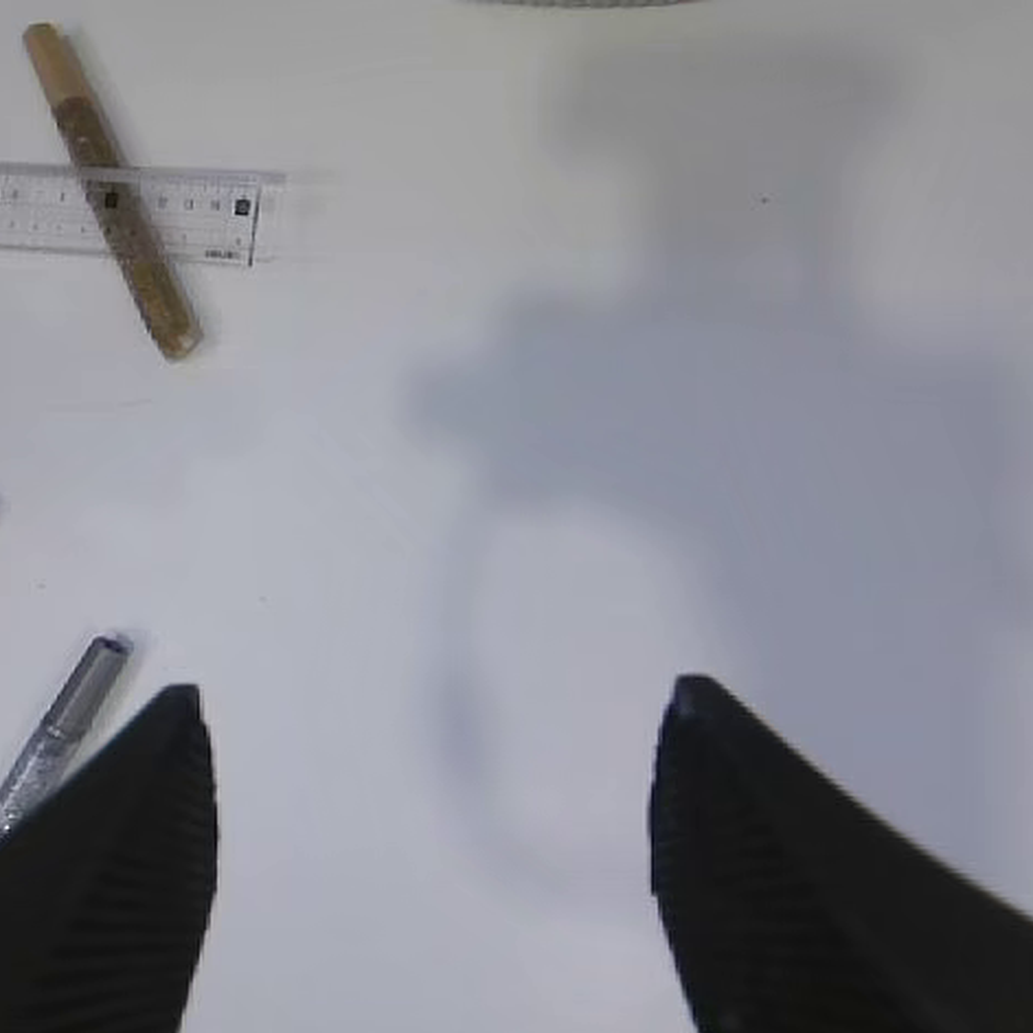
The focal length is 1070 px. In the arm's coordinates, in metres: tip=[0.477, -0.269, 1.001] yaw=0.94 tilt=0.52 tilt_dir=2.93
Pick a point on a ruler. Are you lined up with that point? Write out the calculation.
Ruler: at (60, 209)
Spot straight below the gripper: (569, 597)
Gap right in the picture ~ -0.174 m
Gap up in the picture ~ 0.132 m
Picture right, in the arm's axes = (cos(yaw), sin(yaw)) = (cos(0.94), sin(0.94)) = (0.590, 0.808)
Picture up, in the arm's axes = (-sin(yaw), cos(yaw)) = (-0.808, 0.590)
Move = gap right * picture right + gap up * picture up = -0.174 * (0.590, 0.808) + 0.132 * (-0.808, 0.590) = (-0.209, -0.063) m
New position = tip + move = (0.477, -0.269) + (-0.209, -0.063) = (0.268, -0.332) m
Distance to move = sqrt((-0.209)**2 + (-0.063)**2) = 0.218 m
Lined up (within 0.02 m)? 0.218 >= 0.02, so no
